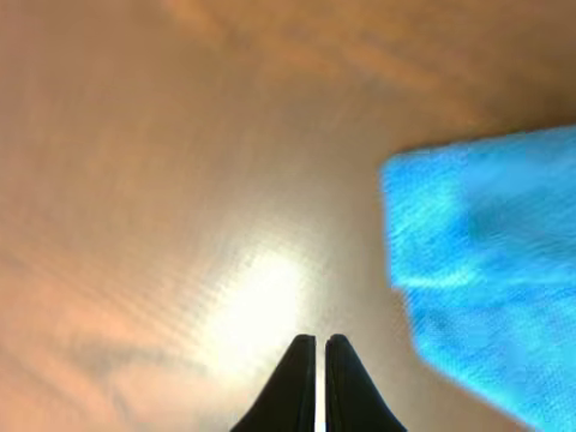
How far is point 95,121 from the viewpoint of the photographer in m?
0.244

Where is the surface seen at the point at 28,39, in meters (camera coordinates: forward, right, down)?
(0.253, -0.161, -0.110)

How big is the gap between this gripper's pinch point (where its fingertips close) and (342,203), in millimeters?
116

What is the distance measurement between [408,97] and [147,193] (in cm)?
15.7

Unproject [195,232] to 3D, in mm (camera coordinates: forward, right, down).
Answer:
(230, -53, 9)

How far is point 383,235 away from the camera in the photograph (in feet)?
0.645

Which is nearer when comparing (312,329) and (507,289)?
(507,289)

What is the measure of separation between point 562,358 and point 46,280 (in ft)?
0.996

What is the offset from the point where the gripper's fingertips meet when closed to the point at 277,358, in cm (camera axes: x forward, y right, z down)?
(12.7, -1.2, 4.7)

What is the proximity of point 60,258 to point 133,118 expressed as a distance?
0.106 metres

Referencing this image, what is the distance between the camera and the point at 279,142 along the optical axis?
20.9cm

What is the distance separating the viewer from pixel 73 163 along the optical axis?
0.252 metres

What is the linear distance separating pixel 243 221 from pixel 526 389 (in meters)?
0.165

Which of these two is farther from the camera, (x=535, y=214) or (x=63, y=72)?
(x=63, y=72)

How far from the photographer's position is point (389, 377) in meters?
0.203

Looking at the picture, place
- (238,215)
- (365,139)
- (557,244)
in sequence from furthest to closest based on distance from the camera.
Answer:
(238,215)
(365,139)
(557,244)

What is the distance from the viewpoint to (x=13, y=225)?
0.273m

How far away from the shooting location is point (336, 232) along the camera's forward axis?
0.204 meters

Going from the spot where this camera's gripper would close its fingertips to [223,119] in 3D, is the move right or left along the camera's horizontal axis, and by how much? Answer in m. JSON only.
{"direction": "left", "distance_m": 0.041}

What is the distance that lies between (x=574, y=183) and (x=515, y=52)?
65mm

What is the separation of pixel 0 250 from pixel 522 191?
322 millimetres

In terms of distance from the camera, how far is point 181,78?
0.223m

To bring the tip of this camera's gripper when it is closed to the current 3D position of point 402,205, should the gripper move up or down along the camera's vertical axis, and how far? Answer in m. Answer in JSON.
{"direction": "up", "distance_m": 0.039}

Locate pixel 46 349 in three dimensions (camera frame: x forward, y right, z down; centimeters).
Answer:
(27.5, -16.3, 9.1)

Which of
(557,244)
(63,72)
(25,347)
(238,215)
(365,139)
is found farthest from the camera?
(25,347)

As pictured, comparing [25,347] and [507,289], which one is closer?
[507,289]

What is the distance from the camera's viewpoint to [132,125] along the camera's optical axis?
236mm
